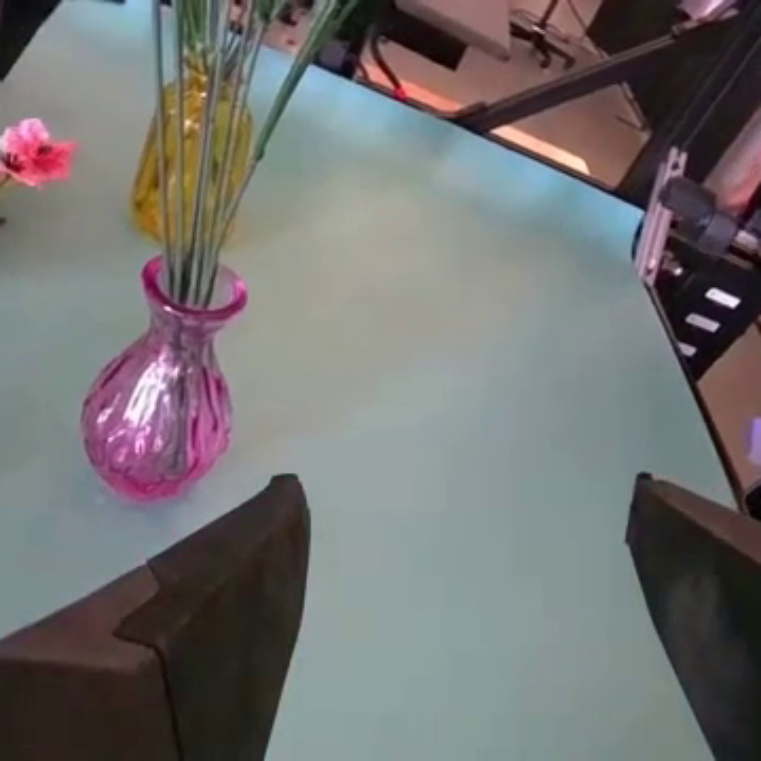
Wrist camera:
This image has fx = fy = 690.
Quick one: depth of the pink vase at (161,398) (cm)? 26.5 cm.
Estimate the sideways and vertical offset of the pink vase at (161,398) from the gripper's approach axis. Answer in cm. Left: 10.9 cm, down: 3.9 cm.
